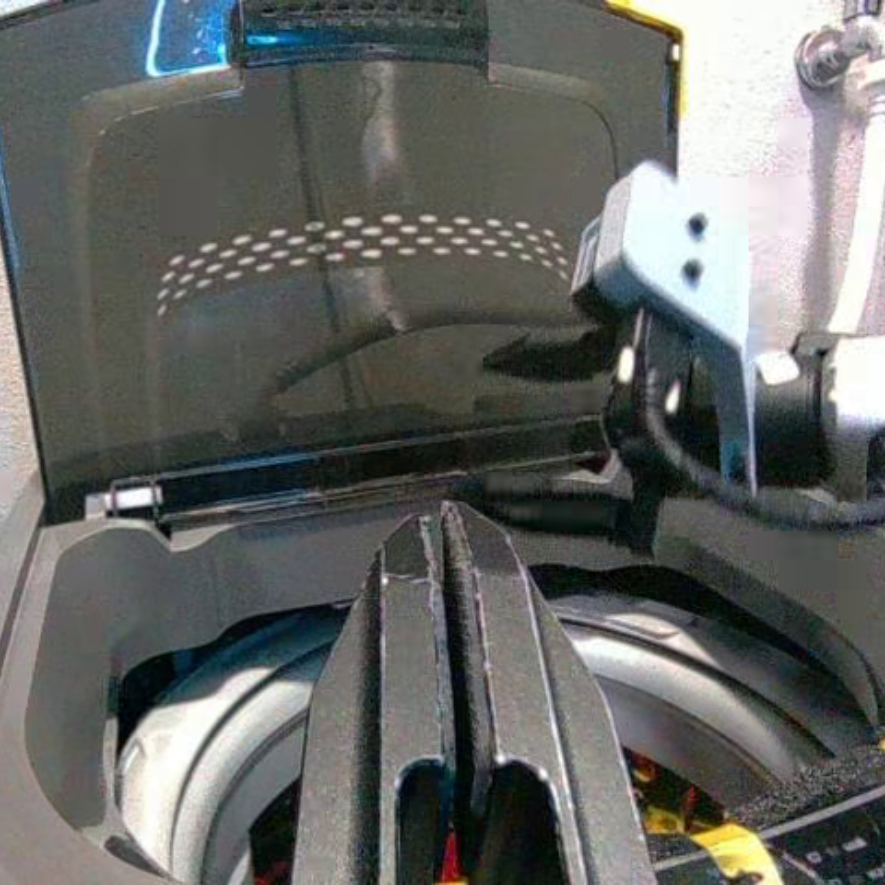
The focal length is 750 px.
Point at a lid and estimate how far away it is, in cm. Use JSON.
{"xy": [284, 212], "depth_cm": 44.7}
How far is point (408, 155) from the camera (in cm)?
45.6
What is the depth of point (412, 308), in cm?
48.8
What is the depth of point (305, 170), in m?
0.442
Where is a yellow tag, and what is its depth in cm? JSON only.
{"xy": [734, 847], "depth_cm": 20.6}
